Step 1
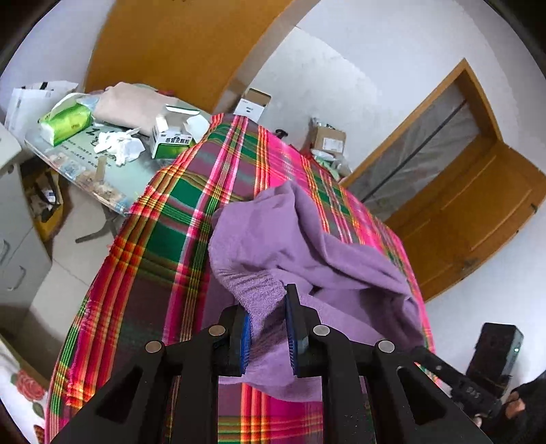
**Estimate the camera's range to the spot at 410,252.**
About 60.7in

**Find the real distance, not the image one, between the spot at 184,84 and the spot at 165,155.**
About 19.0in

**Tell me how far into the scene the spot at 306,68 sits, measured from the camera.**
About 38.7in

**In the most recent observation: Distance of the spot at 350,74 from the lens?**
About 37.9in

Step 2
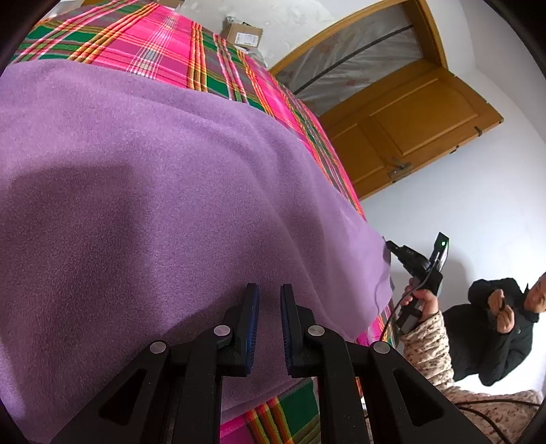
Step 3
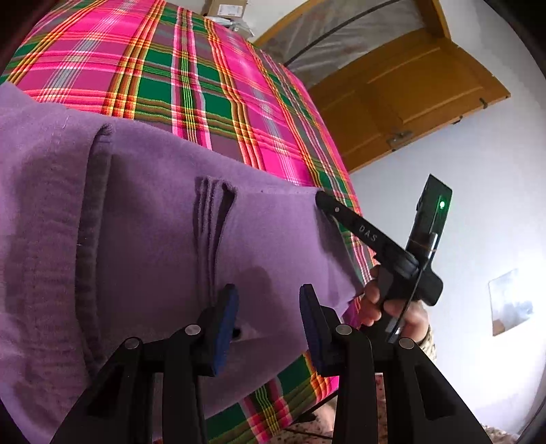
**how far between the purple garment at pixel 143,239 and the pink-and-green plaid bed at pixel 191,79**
About 8.3in

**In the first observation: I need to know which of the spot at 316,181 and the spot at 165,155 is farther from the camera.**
The spot at 316,181

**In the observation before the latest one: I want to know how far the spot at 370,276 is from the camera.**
About 10.6in

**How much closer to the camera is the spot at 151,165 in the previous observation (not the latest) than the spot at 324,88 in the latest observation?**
57.7in

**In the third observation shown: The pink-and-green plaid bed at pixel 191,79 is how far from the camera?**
About 7.4in

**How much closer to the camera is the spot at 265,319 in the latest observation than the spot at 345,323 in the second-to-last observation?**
1.9in

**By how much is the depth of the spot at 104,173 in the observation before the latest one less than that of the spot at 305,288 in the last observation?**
1.8in

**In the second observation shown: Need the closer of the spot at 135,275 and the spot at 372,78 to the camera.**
The spot at 135,275

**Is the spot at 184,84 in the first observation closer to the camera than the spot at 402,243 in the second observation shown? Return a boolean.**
True

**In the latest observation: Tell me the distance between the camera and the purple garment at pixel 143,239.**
About 3.8in

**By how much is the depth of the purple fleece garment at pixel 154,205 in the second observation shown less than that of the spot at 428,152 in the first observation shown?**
53.6in

